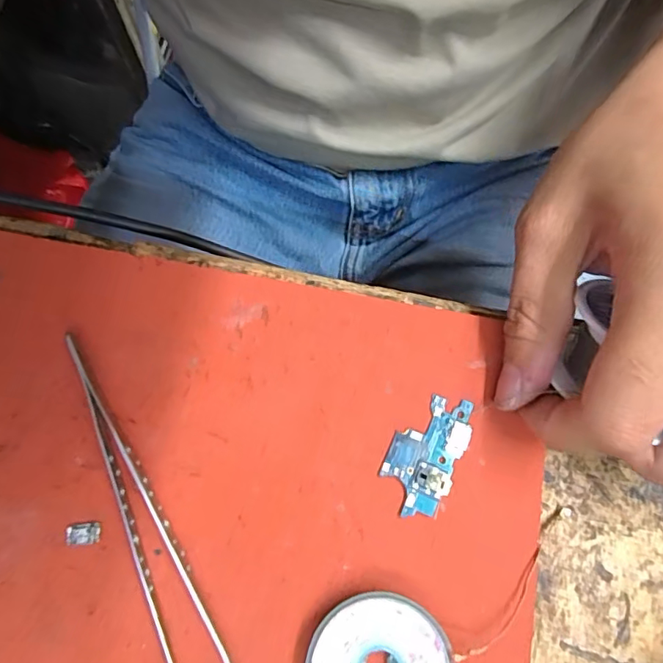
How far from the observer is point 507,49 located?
10.77 inches

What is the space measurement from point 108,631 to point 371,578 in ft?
0.289

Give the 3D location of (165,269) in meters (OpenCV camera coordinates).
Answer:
(-0.066, -0.025, 0.202)

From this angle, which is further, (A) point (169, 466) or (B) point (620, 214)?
(A) point (169, 466)

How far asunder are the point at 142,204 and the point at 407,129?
0.693 ft

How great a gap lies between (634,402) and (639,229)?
47 mm

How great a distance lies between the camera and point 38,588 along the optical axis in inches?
6.66

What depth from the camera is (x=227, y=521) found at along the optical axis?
17.8cm

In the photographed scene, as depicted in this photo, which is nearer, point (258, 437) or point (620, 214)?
point (620, 214)

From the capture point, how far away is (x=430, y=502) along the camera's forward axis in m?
0.178

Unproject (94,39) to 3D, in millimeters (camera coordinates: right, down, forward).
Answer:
(-303, -373, 652)

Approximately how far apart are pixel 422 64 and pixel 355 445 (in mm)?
206

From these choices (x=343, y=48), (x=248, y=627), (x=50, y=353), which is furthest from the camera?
(x=343, y=48)

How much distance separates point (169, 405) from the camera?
0.614 ft

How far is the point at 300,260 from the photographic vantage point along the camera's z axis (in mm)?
400

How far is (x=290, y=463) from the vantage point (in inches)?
7.23

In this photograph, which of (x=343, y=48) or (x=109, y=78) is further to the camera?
(x=109, y=78)

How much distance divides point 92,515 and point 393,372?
0.387 ft

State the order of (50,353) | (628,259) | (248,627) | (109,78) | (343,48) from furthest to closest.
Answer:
(109,78), (343,48), (50,353), (248,627), (628,259)

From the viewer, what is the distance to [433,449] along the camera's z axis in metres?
0.185

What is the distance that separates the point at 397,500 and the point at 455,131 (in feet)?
0.745

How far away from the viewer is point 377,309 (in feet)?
0.665

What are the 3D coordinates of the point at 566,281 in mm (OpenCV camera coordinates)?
(79, -17, 171)
